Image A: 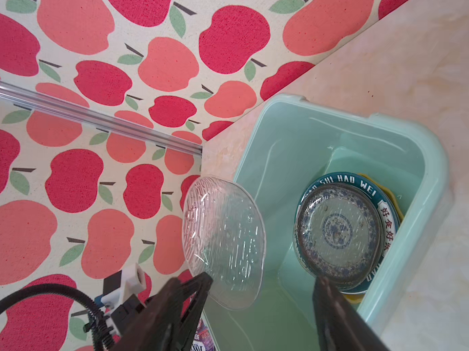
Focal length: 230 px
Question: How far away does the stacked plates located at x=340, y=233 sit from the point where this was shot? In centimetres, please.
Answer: Approx. 38.4 centimetres

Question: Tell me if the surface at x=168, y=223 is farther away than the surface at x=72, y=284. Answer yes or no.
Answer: Yes

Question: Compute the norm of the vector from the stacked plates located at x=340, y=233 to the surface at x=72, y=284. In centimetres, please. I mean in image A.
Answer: Approx. 70.6 centimetres

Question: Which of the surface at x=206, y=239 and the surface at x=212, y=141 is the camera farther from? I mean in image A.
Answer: The surface at x=212, y=141

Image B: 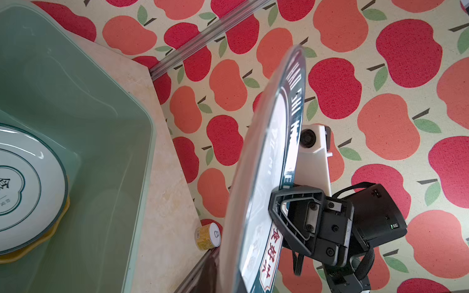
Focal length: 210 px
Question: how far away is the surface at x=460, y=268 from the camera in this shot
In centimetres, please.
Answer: Approx. 62.2 centimetres

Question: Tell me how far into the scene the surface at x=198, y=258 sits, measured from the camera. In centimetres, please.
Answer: Approx. 68.5 centimetres

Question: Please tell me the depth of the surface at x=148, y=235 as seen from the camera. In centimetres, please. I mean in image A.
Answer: Approx. 81.6 centimetres

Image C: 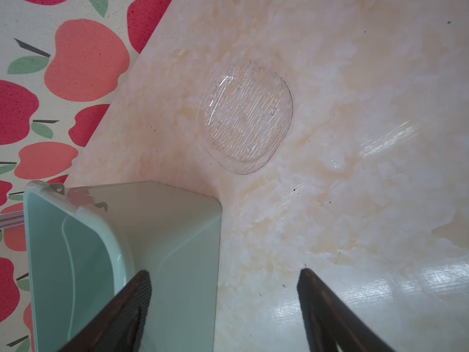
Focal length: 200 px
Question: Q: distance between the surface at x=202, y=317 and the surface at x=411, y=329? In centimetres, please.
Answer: Approx. 26.5 centimetres

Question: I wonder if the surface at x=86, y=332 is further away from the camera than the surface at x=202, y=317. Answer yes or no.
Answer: No

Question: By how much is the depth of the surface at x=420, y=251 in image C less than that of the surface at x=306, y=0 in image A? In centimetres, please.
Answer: 19.3 centimetres

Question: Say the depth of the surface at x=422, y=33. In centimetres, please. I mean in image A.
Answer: Approx. 35.3 centimetres

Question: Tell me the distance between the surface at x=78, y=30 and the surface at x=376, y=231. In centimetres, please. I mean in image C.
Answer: Approx. 53.2 centimetres

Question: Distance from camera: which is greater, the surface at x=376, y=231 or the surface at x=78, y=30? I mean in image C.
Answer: The surface at x=78, y=30

